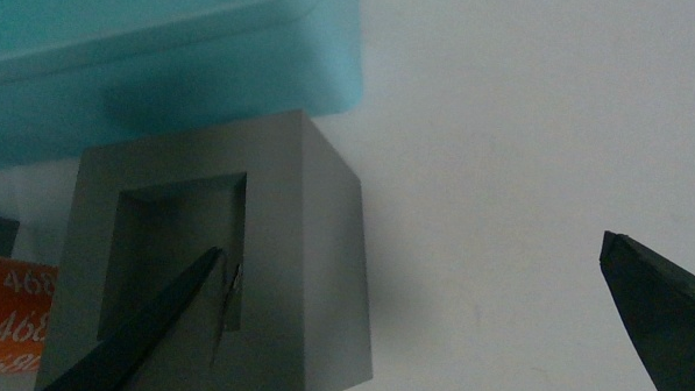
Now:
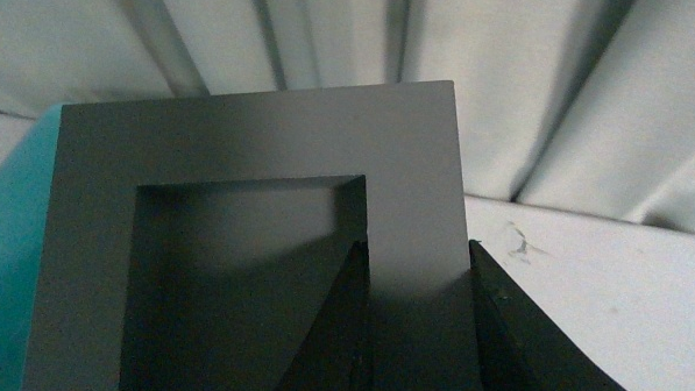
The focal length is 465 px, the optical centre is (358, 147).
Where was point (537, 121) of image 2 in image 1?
out of view
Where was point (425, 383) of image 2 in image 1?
moved
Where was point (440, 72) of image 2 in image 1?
out of view
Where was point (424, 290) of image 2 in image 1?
moved
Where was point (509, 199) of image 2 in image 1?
out of view
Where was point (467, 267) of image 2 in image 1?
on the gripper
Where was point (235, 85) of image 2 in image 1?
out of view
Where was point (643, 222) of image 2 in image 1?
out of view
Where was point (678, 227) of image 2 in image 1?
out of view
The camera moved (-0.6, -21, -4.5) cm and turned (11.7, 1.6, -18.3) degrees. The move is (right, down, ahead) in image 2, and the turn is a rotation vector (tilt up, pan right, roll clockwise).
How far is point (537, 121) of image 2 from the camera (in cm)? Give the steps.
Same point in image 1: out of view, so can't triangulate
Depth by eye ≈ 32.7 cm
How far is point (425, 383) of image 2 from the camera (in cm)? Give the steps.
Same point in image 1: it moved, so can't triangulate
Depth by eye ≈ 8.3 cm
